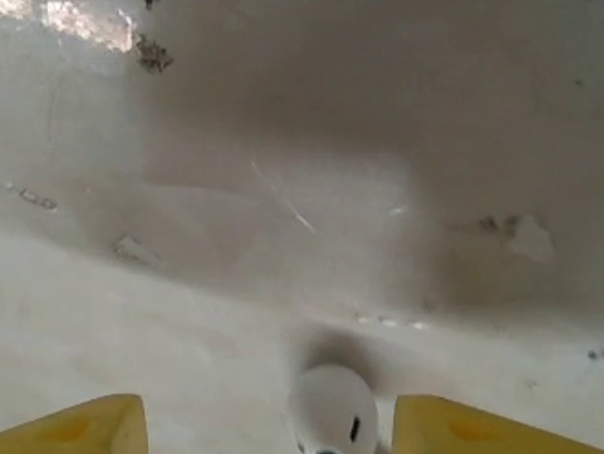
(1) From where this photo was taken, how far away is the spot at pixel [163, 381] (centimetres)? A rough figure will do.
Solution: 12
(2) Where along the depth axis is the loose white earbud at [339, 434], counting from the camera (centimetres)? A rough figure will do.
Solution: 10
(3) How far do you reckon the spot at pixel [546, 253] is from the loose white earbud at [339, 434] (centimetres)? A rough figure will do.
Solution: 4
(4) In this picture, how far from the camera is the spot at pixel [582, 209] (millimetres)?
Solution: 93
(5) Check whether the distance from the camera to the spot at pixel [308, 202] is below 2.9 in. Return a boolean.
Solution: False
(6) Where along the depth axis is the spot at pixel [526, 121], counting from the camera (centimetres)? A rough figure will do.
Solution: 9
